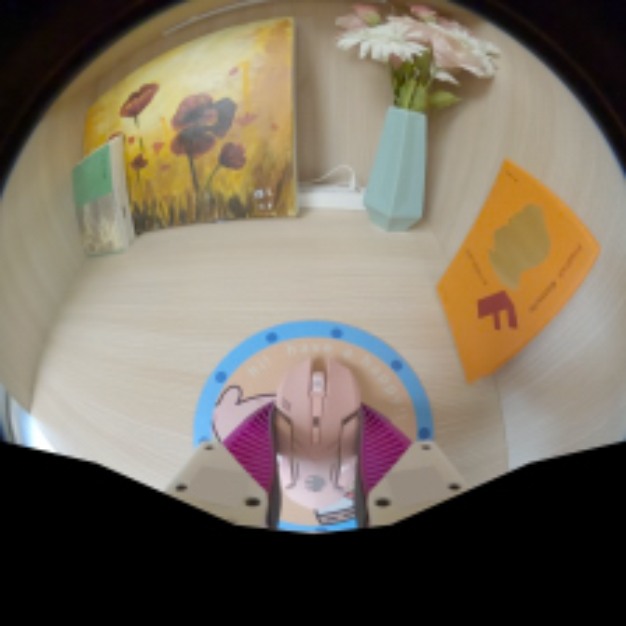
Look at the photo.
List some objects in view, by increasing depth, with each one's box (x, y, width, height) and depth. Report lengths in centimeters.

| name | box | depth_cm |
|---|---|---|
| light blue vase | [363, 106, 65, 126] | 28.9 |
| white power strip | [299, 184, 67, 26] | 39.0 |

